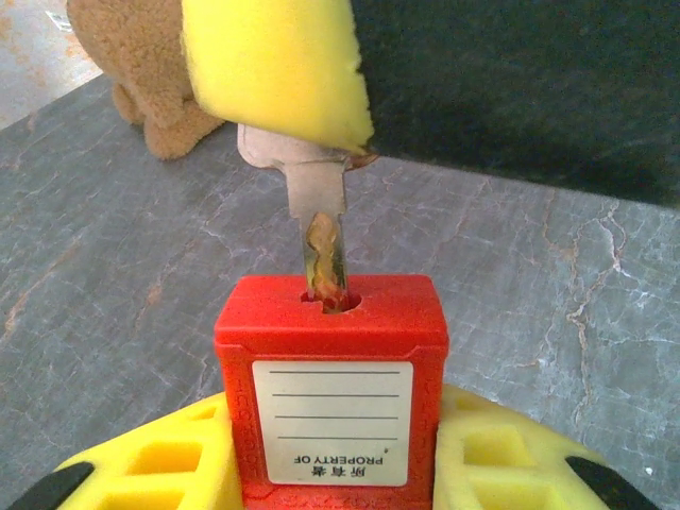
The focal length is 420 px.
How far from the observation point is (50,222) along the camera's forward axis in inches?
14.40

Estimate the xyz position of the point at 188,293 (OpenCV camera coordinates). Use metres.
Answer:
(-0.104, 0.027, 0.297)

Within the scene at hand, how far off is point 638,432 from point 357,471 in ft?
0.658

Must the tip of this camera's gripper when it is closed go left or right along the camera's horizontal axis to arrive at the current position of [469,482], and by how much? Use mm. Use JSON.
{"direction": "right", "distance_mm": 17}

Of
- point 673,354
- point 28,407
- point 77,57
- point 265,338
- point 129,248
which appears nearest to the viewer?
point 265,338

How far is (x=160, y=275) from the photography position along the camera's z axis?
311mm

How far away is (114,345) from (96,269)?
7.6 centimetres

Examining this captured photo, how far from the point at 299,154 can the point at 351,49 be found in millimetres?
28

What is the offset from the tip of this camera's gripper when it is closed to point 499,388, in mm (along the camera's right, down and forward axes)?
(89, 38, 134)

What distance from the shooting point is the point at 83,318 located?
30.0 cm

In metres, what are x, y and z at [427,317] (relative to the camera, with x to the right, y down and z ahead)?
(0.016, 0.010, 0.070)

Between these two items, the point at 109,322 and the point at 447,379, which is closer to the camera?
the point at 447,379

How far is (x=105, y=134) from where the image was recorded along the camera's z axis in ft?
1.411

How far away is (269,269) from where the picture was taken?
11.74 inches

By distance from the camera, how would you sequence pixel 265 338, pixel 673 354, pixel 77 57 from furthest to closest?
1. pixel 77 57
2. pixel 673 354
3. pixel 265 338

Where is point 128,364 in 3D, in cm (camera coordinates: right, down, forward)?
(-13.6, 7.1, 27.2)

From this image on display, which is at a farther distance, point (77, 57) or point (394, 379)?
point (77, 57)

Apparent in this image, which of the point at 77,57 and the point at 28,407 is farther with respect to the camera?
the point at 77,57

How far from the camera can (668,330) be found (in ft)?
0.754

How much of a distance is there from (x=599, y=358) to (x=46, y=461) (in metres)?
0.323

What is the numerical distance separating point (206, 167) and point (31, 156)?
0.209 metres

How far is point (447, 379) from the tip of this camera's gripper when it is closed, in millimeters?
158

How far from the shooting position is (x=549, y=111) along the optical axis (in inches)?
1.49

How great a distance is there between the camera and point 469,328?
0.249 metres

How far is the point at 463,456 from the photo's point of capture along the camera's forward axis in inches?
2.60

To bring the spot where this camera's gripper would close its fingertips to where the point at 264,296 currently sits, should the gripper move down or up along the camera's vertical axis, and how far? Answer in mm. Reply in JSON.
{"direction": "up", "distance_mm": 27}
